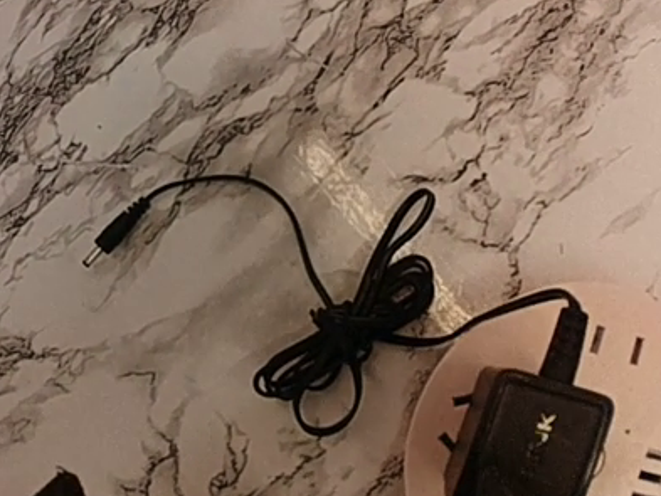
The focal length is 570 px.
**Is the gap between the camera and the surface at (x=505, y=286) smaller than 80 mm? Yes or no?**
no

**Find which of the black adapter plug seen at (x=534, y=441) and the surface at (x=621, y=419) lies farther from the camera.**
The surface at (x=621, y=419) lies farther out.

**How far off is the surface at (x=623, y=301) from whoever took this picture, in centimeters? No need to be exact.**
About 15 cm from the camera.

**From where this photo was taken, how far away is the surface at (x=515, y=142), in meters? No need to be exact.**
0.19 m, roughly.

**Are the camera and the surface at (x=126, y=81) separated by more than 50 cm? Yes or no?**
no

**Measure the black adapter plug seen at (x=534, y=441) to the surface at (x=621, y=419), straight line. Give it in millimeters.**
61 mm

